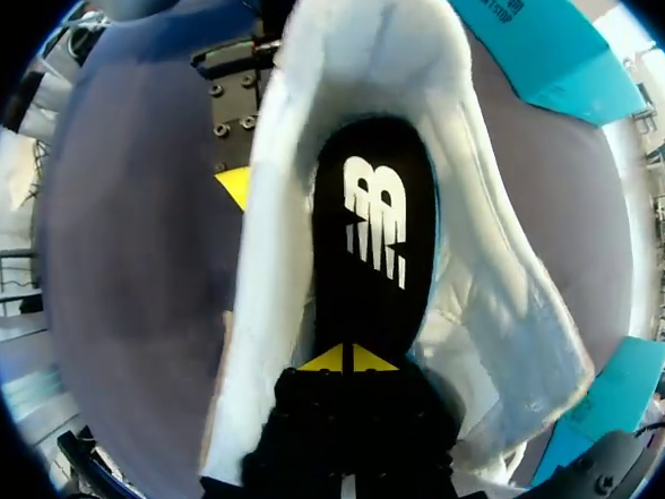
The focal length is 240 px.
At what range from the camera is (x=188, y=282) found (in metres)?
0.135

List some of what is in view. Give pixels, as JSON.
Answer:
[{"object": "black insole", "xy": [373, 218]}]

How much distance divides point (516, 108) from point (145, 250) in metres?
0.347

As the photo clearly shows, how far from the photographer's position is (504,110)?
15.1 cm

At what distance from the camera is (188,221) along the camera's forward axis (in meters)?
0.137

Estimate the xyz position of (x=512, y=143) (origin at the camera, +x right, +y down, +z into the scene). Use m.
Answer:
(0.156, -0.097, 0.150)

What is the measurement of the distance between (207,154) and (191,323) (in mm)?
114

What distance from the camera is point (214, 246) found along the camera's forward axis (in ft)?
0.449

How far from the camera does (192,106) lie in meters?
0.140

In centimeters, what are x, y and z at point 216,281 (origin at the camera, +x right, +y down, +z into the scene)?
(-7.3, 1.9, 13.6)

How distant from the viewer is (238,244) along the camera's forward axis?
5.41 inches

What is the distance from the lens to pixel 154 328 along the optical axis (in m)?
0.132

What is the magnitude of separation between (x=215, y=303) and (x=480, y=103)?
259 mm

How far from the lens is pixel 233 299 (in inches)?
5.37

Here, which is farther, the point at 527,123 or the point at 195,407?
the point at 527,123

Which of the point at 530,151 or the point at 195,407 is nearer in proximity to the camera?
the point at 195,407

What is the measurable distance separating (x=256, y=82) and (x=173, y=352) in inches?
6.83
